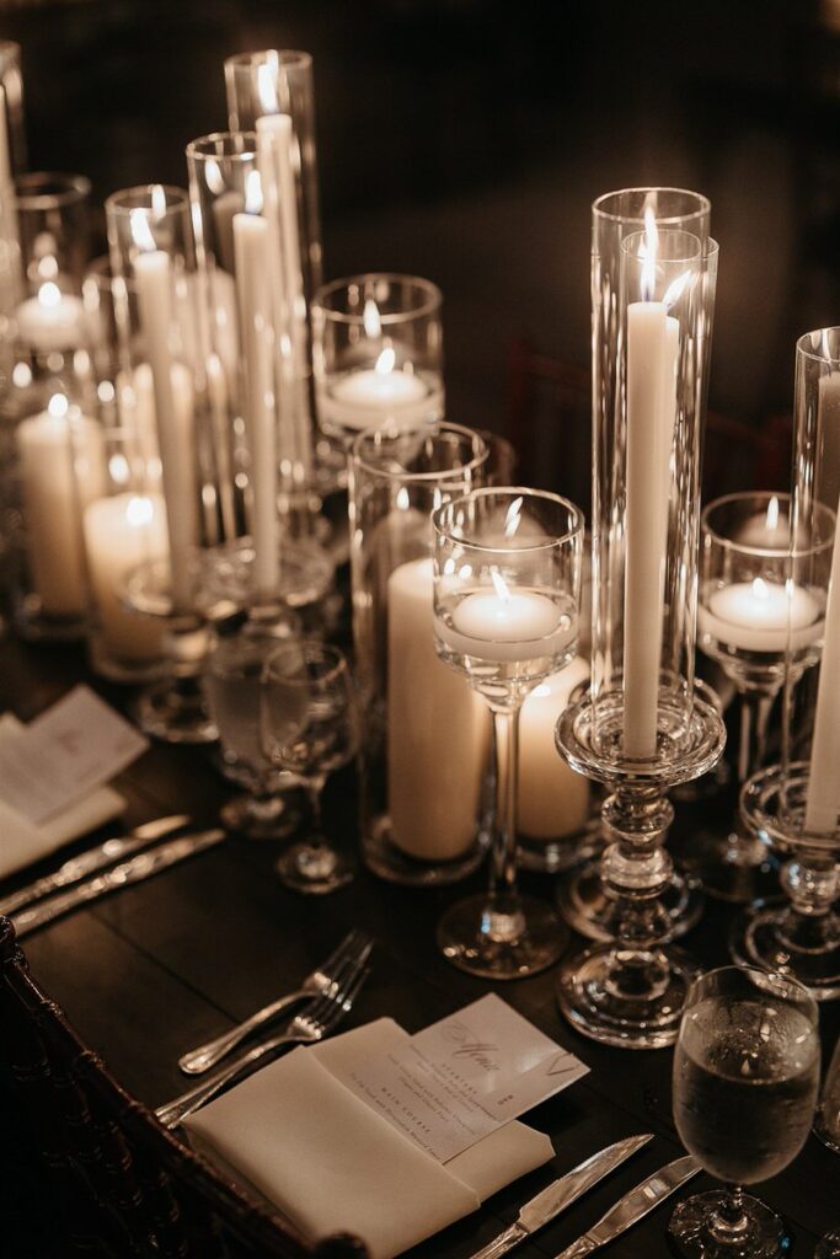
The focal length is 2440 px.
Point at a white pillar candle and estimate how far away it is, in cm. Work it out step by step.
Position in the image: (646, 510)
Edges: (638, 755), (653, 303)
Apparent size = √((653 - 638)² + (755 - 303)²) = 452 px
Real size ≈ 24.4 cm
Depth = focal length × real size / apparent size = 2440 × 24.4 / 452 = 131.7 cm
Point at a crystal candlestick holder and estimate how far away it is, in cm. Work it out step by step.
Position in the image: (605, 434)
Edges: (610, 938), (649, 188)
Apparent size = √((649 - 610)² + (938 - 188)²) = 751 px
Real size ≈ 40.8 cm
Depth = focal length × real size / apparent size = 2440 × 40.8 / 751 = 132.6 cm
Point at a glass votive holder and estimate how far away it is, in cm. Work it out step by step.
Position in the image: (407, 662)
Edges: (400, 434), (426, 884)
Apparent size = √((426 - 400)² + (884 - 434)²) = 451 px
Real size ≈ 28.6 cm
Depth = focal length × real size / apparent size = 2440 × 28.6 / 451 = 154.7 cm
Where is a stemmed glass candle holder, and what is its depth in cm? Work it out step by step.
Position in the image: (645, 636)
Edges: (626, 1045), (651, 214)
Apparent size = √((651 - 626)² + (1045 - 214)²) = 831 px
Real size ≈ 46.3 cm
Depth = focal length × real size / apparent size = 2440 × 46.3 / 831 = 135.9 cm
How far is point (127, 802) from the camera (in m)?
1.66
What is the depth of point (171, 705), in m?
1.75
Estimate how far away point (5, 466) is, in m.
2.00
